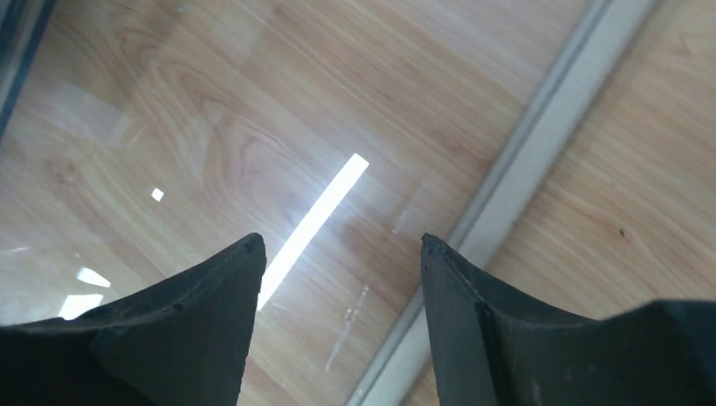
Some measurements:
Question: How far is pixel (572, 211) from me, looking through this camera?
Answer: ~7.1 in.

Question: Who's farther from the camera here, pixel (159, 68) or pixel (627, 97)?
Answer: Pixel (159, 68).

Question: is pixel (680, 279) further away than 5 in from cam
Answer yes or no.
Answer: Yes.

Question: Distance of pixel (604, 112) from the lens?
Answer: ~6.9 in.

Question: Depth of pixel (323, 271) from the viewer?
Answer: ~8.2 in.

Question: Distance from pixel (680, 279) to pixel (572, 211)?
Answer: ~2.1 in.

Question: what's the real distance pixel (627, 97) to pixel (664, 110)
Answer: ~0.6 in.

